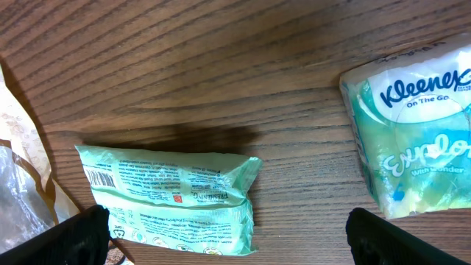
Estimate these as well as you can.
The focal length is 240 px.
The small barcode located at (100, 179) lies roughly 4.3 in from the fingertips.
To line the gripper up with the green packet located at (172, 194), it needs to move 1.4 in left.
The gripper's remaining advance to be level with the green packet located at (172, 194) is 1.6 in.
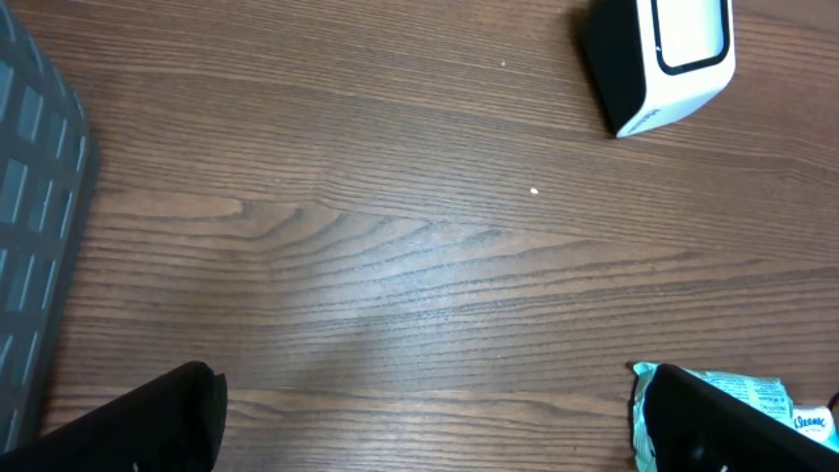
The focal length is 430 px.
The white barcode scanner located at (657, 41) lies roughly 12.6 in from the fingertips.
To line the gripper up with the green packet located at (762, 392), it needs to move 10.3 in right.
The gripper's remaining advance to be level with the green packet located at (762, 392) is 6.6 in.
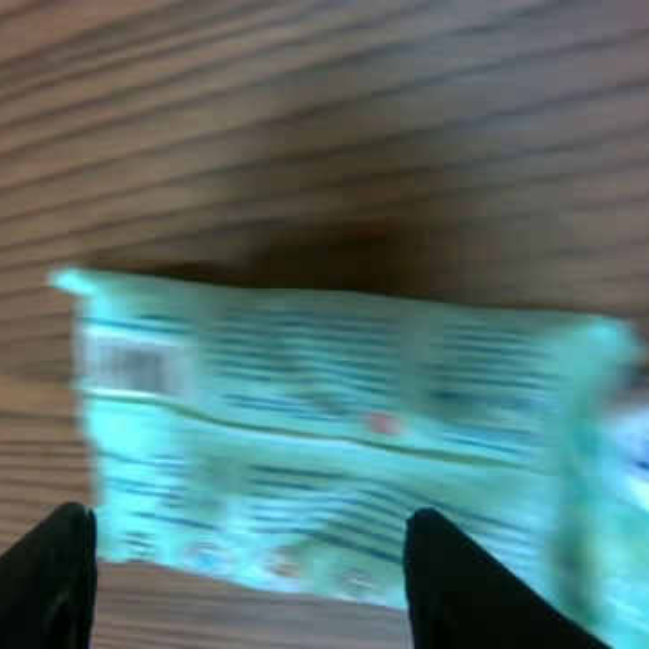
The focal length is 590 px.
The small barcode located at (132, 366) lies roughly 2.4 in from the fingertips.
To line the gripper up with the green packet located at (303, 413), it needs to move 0.3 in right.
The gripper's remaining advance to be level with the green packet located at (303, 413) is 1.6 in.
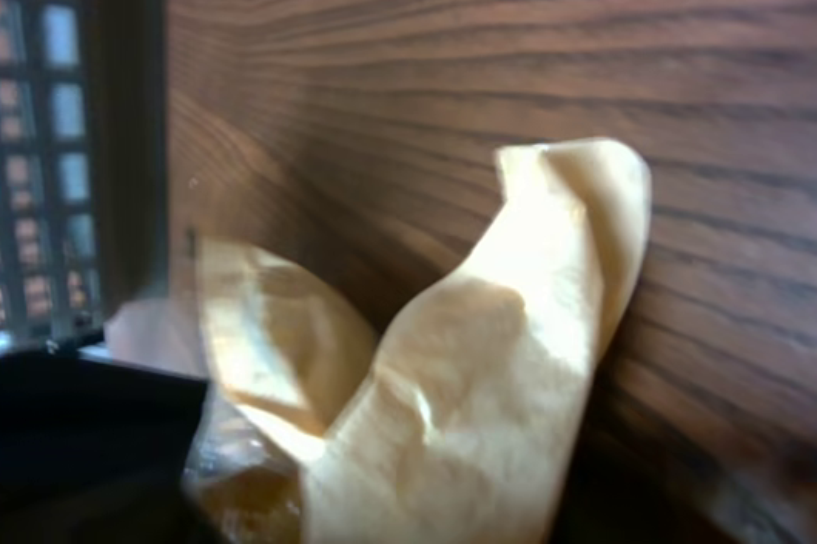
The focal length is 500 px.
The cream bag located at (421, 423) lies roughly 0.9 in from the fingertips.
